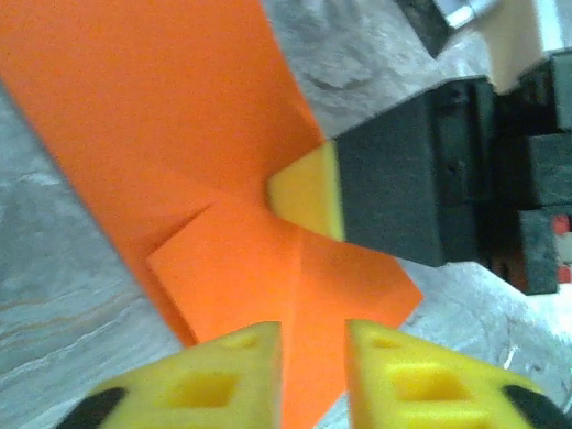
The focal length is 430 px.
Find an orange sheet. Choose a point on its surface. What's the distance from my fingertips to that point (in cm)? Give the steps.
Where the fingertips would meet: pixel (311, 344), depth ≈ 9.3 cm
Orange sheet: pixel (122, 28), depth ≈ 14.7 cm
Forward = object depth − fingertip depth = 14.7 − 9.3 = 5.4 cm
Right of the fingertips ≈ -6.4 cm
Down from the fingertips ≈ -8.8 cm
Distance = √(forward² + right² + down²) = √(5.4² + (-6.4)² + (-8.8)²) = 12.1 cm
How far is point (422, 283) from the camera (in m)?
0.228
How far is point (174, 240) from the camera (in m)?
0.152
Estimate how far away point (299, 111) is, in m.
0.189
